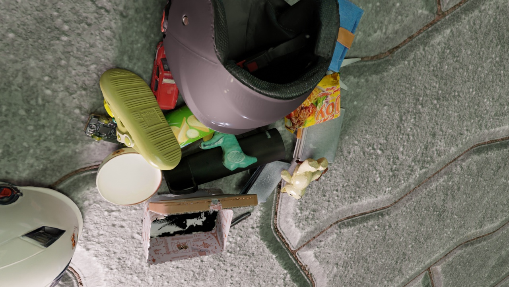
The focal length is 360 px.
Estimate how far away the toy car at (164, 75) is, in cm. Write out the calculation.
Opposite edges: (156, 49), (174, 107)
True size across the line of sight ≈ 10.5 cm
Apparent size = √((174 − 156)² + (107 − 49)²) = 61 px
Depth = focal length × true size / apparent size = 360 × 10.5 / 61 = 62.0 cm
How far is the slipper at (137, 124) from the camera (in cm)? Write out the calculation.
Opposite edges: (112, 68), (164, 170)
True size across the line of sight ≈ 18.5 cm
Apparent size = √((164 − 112)² + (170 − 68)²) = 114 px
Depth = focal length × true size / apparent size = 360 × 18.5 / 114 = 58.4 cm
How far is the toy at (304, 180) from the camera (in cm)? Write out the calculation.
Opposite edges: (324, 157), (289, 195)
True size across the line of sight ≈ 11.8 cm
Apparent size = √((324 − 289)² + (195 − 157)²) = 52 px
Depth = focal length × true size / apparent size = 360 × 11.8 / 52 = 81.7 cm
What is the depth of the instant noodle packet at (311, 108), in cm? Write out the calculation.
Opposite edges: (339, 74), (286, 128)
True size across the line of sight ≈ 15.5 cm
Apparent size = √((339 − 286)² + (128 − 74)²) = 76 px
Depth = focal length × true size / apparent size = 360 × 15.5 / 76 = 73.4 cm
